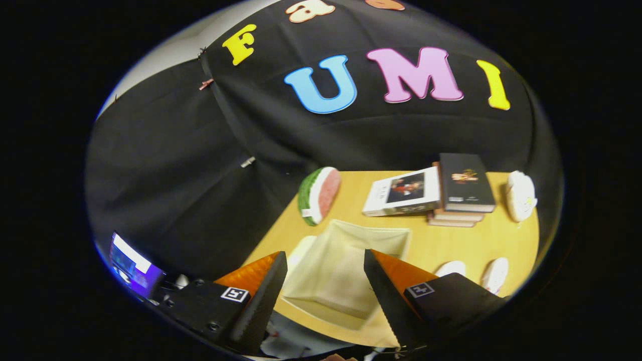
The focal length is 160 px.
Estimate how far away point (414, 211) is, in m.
0.43
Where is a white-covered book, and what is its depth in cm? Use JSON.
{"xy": [404, 192], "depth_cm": 48.9}
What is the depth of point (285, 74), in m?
0.61
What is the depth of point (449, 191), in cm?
37.0
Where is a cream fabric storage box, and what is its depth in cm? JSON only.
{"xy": [373, 231], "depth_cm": 33.0}
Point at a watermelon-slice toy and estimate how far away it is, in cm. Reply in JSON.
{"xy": [319, 195], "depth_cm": 58.9}
